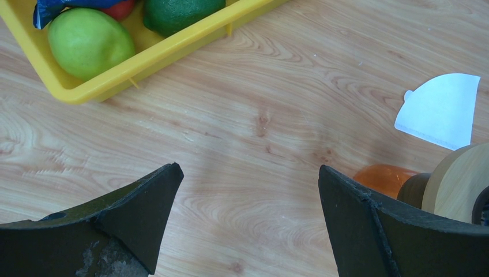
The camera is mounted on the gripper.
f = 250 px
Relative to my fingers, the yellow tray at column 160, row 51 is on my left.
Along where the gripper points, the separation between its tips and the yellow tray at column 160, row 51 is 13.3 centimetres.
